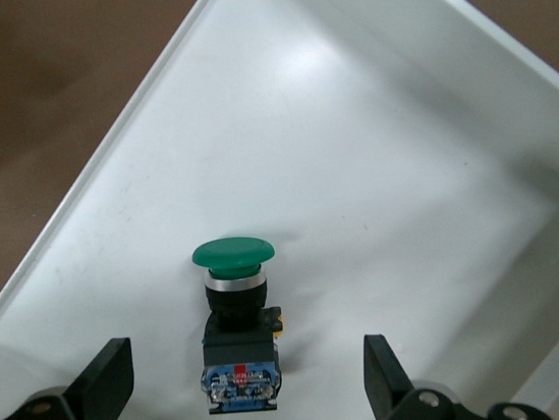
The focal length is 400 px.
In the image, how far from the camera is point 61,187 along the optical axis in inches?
7.75

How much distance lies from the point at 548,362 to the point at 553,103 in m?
0.10

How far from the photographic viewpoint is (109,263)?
201 millimetres

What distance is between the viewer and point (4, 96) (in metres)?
0.19

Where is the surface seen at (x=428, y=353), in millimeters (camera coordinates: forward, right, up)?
(212, 79, -76)

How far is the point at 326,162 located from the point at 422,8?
0.08 m

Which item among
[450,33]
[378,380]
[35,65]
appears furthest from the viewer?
[35,65]

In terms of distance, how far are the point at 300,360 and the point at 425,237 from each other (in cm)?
9.2

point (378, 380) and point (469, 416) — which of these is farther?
point (378, 380)

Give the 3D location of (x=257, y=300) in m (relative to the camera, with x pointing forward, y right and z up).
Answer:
(0.176, -0.010, -0.040)

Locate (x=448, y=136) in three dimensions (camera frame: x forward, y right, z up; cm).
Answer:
(20.1, 8.6, 3.8)

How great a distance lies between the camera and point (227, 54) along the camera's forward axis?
0.631 feet

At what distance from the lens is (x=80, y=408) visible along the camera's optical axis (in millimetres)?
113

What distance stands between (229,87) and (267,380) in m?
0.14

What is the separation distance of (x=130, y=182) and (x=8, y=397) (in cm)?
12.2

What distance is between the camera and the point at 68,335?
8.06 inches

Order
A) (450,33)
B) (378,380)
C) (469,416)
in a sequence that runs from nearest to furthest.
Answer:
(469,416) < (378,380) < (450,33)

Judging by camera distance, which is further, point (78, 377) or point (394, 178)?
point (394, 178)

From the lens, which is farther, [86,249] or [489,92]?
[86,249]

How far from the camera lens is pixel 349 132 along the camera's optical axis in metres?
0.20

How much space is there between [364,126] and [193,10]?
10.2 cm

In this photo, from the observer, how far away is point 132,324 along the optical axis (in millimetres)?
205

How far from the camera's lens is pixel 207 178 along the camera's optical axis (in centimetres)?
19.8
